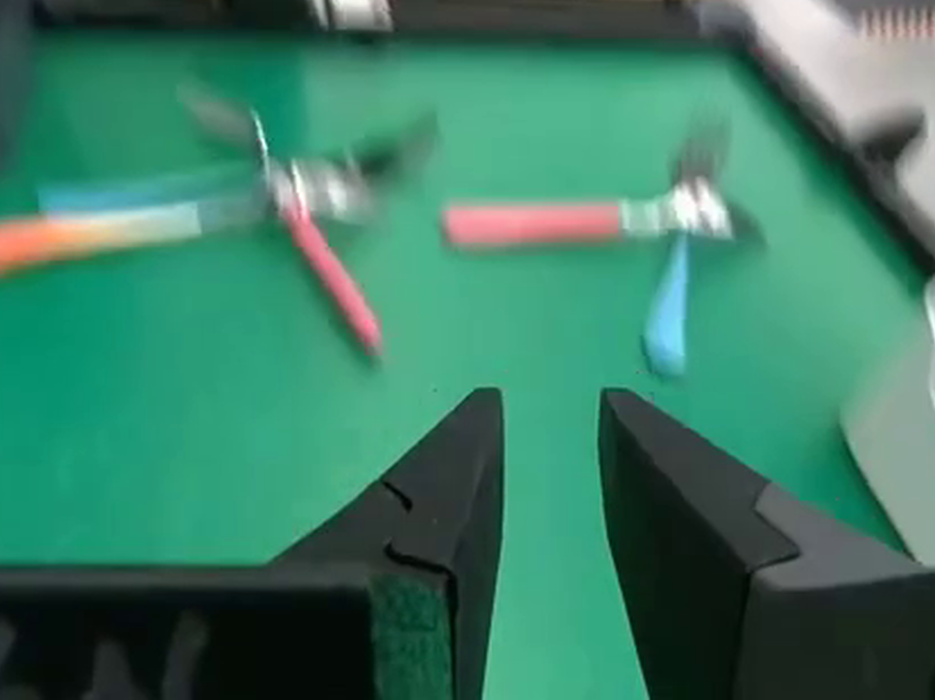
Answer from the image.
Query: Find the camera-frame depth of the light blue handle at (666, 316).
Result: Approximately 0.396 metres
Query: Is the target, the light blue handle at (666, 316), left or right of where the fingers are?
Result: Right
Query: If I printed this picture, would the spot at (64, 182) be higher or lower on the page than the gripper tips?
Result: Higher
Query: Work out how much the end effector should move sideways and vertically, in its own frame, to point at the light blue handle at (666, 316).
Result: Right by 0.089 metres, down by 0.093 metres
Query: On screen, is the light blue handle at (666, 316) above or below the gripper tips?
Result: Above
